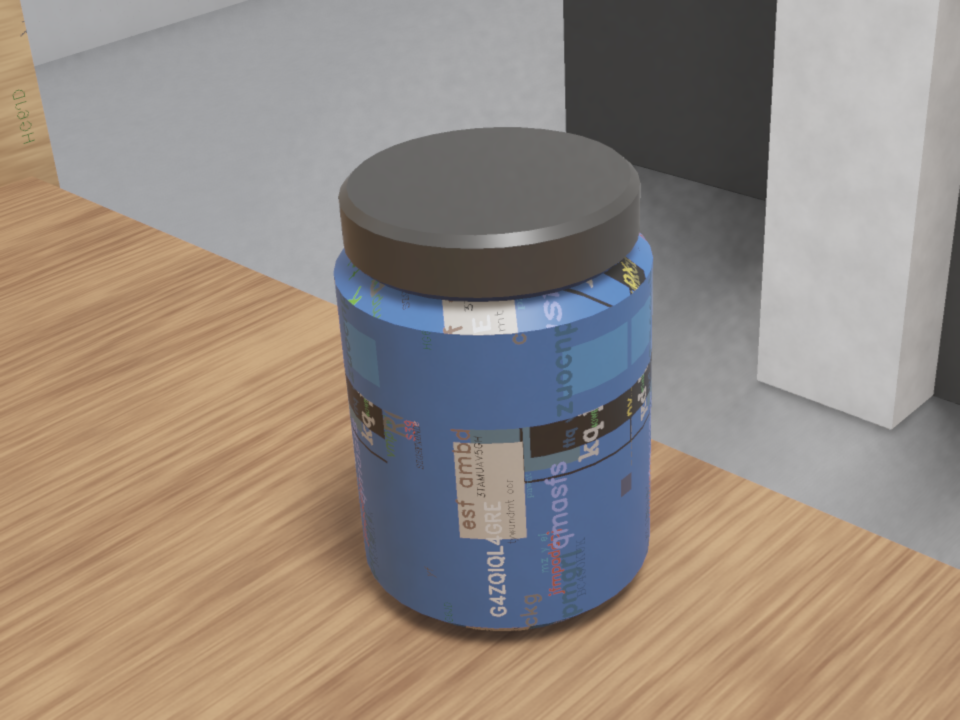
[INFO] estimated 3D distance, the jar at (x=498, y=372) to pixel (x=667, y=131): 222 centimetres
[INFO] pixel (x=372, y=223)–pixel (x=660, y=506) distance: 13 centimetres
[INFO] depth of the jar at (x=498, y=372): 29 centimetres
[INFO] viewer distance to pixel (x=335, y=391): 43 centimetres
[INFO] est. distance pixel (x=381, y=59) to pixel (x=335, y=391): 285 centimetres
